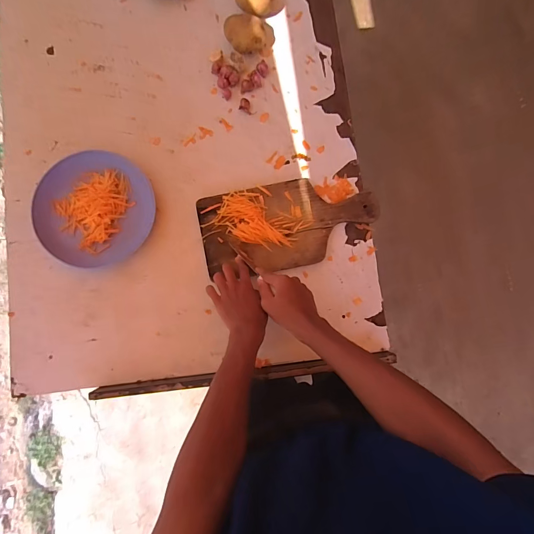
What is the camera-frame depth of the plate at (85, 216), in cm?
65.6
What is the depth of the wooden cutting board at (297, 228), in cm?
66.7
